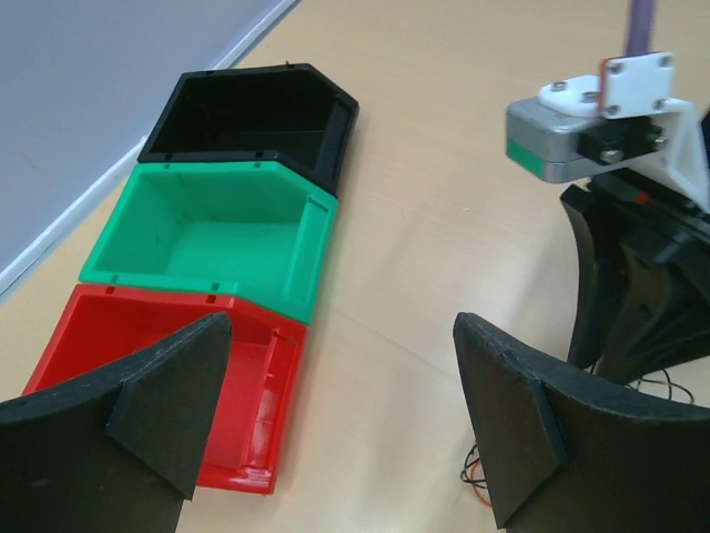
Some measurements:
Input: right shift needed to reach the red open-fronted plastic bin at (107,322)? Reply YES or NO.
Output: NO
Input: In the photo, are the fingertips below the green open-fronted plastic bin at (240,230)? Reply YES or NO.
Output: YES
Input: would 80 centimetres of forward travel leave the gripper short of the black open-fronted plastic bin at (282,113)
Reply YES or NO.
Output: NO
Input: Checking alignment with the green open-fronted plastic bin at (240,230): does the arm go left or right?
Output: Left
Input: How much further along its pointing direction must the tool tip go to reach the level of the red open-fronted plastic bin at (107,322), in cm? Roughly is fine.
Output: 11 centimetres
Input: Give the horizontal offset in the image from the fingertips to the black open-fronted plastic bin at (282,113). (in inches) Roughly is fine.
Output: Left: 3 inches
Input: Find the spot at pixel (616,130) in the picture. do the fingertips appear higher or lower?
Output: Lower
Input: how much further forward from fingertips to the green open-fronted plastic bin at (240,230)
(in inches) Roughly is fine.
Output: 9 inches
